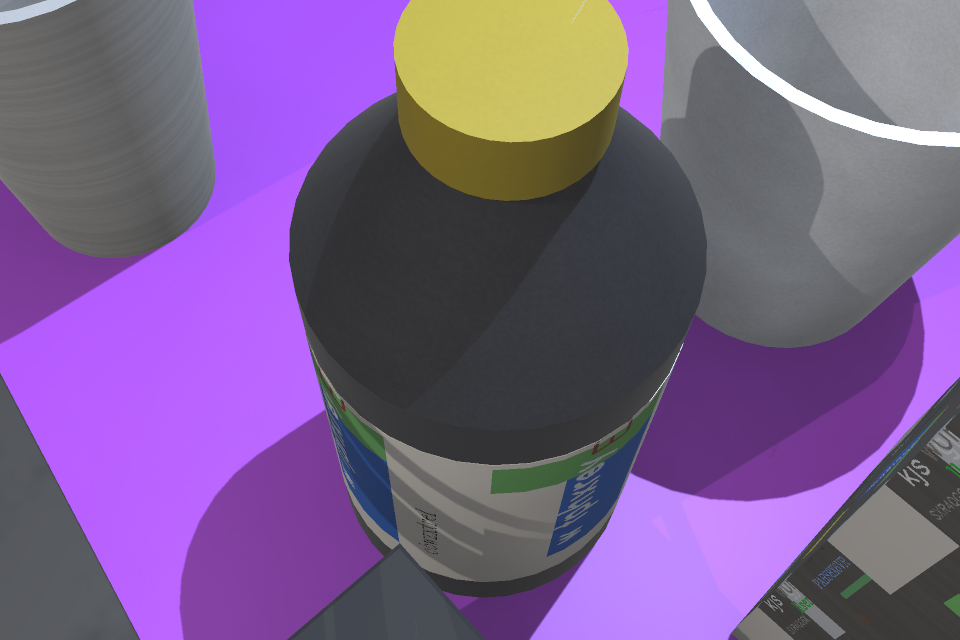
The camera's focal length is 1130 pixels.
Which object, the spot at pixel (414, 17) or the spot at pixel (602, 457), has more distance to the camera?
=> spot at pixel (602, 457)
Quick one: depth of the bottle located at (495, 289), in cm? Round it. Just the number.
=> 16
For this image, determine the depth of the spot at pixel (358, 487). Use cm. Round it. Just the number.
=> 23
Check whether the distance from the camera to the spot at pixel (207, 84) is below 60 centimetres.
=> yep
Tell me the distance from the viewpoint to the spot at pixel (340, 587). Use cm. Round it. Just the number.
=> 27
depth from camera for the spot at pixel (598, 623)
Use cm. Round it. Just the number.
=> 26
